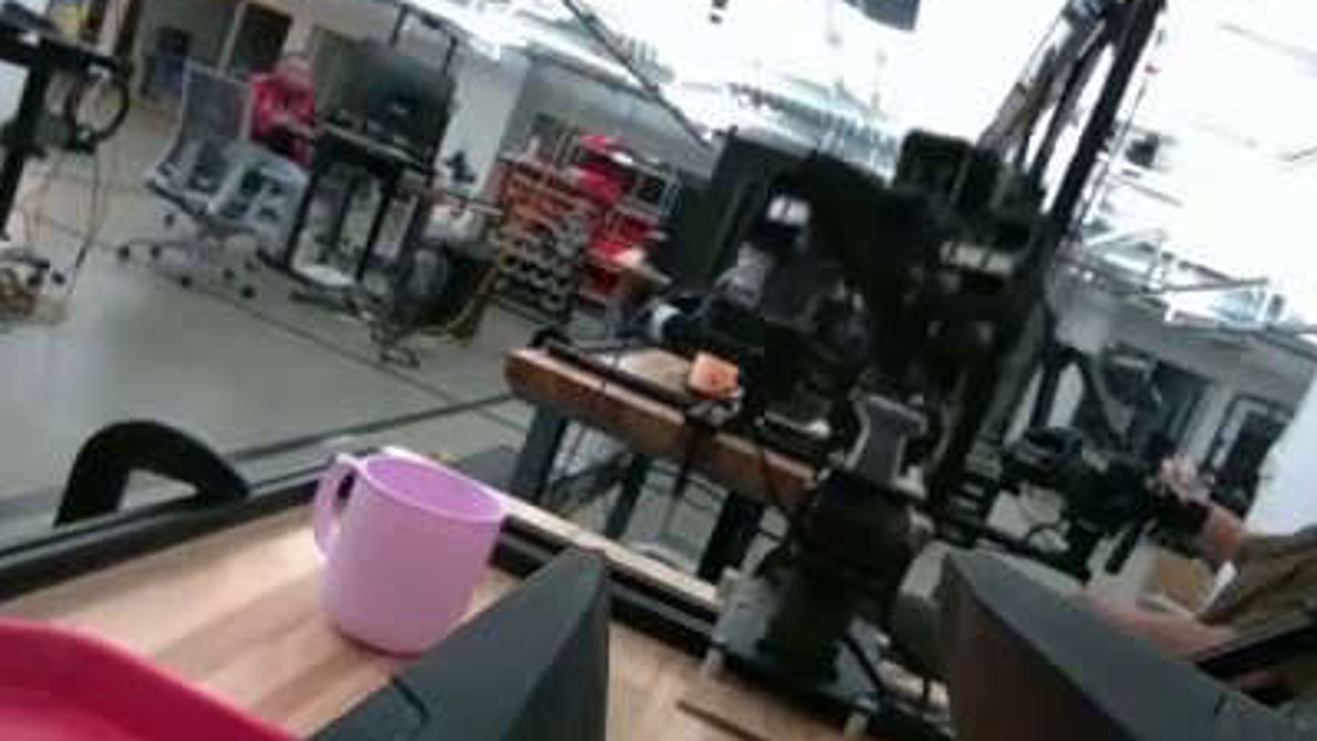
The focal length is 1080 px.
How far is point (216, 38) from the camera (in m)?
5.348
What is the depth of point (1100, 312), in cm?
505.5
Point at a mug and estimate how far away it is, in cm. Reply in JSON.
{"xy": [408, 517], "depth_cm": 58.1}
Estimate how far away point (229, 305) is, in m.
5.091
